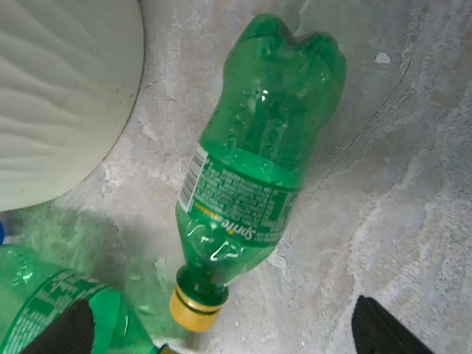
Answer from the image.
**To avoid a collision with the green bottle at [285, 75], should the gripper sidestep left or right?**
left

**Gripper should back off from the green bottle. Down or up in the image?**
down

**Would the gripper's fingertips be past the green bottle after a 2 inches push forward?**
nope

